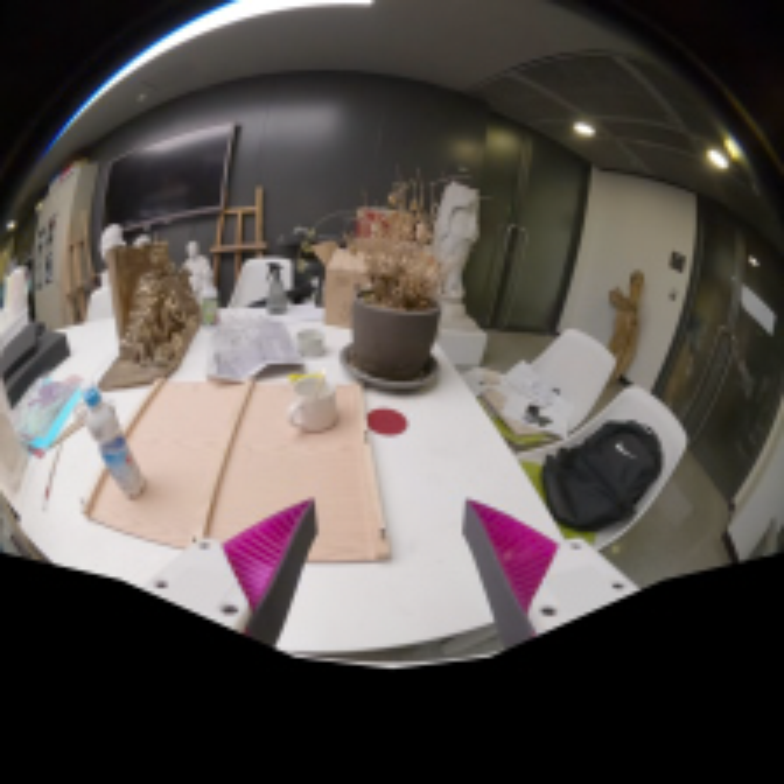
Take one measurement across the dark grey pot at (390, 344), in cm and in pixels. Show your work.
Real size ≈ 17.8 cm
Opposite edges: (356, 334), (428, 347)
Size in the image = √((428 - 356)² + (347 - 334)²) = 73 px
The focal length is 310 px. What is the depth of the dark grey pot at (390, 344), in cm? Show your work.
Distance from the camera = focal length × real size / size in the image = 310 × 17.8 / 73 = 75.6 cm
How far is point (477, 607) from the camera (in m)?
0.329
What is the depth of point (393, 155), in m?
2.086
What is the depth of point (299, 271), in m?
1.954
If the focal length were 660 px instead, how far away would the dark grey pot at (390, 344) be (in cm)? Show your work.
Distance from the camera = focal length × real size / size in the image = 660 × 17.8 / 73 = 160.9 cm
